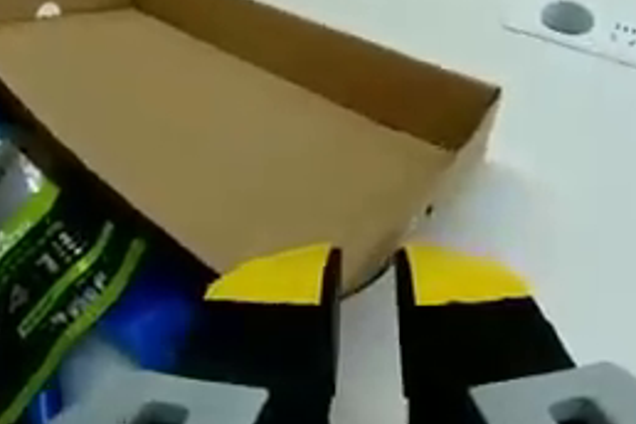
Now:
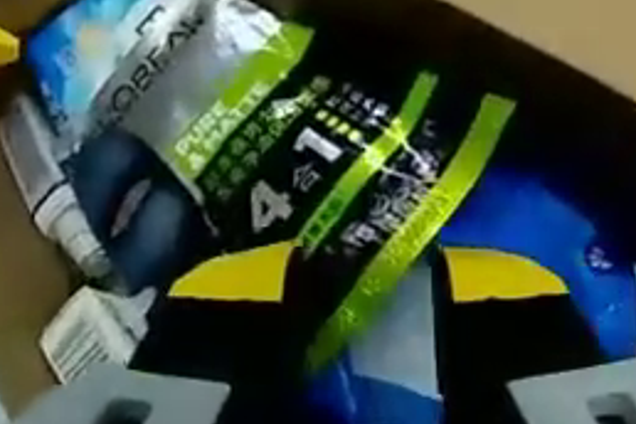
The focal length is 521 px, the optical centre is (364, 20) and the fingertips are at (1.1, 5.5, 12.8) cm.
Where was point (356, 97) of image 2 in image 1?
[73, 234]
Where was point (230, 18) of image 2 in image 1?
[24, 171]
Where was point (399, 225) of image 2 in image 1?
[78, 315]
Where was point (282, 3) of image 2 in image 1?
[46, 167]
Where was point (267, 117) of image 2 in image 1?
[26, 243]
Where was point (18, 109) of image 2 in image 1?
out of view
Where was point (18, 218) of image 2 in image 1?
out of view
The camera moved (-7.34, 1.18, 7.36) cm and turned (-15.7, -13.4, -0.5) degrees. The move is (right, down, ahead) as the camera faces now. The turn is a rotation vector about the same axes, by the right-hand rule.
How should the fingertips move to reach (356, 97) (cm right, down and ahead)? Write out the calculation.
Match in image 1: (73, 234)
Lens distortion: too large to triangulate
Depth by eye ≈ 15.1 cm
Right of the camera = (x - centre x) × depth / focal length = (356 - 364) × 15.1 / 521 = -0.2 cm
Down from the camera = (y - centre y) × depth / focal length = (97 - 20) × 15.1 / 521 = 2.2 cm
From the fingertips = (right, down, depth) - fingertips = (-0.2, 2.2, 15.1) - (1.1, 5.5, 12.8) = (-1.3, -3.3, 2.3) cm
If I closed now, would that point be between the fingertips? no
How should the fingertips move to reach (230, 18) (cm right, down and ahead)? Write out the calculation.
Match in image 1: (24, 171)
Lens distortion: too large to triangulate
Depth by eye ≈ 20.1 cm
Right of the camera = (x - centre x) × depth / focal length = (230 - 364) × 20.1 / 521 = -5.2 cm
Down from the camera = (y - centre y) × depth / focal length = (18 - 20) × 20.1 / 521 = -0.1 cm
From the fingertips = (right, down, depth) - fingertips = (-5.2, -0.1, 20.1) - (1.1, 5.5, 12.8) = (-6.3, -5.6, 7.3) cm
If I closed now, would that point be between the fingertips? no
